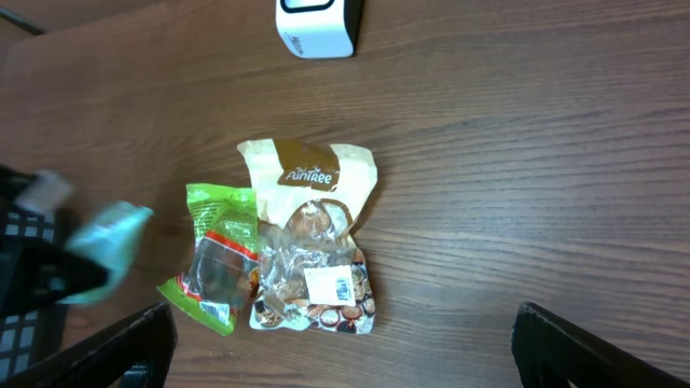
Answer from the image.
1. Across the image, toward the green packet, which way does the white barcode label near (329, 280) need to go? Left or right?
left
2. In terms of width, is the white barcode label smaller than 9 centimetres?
Yes
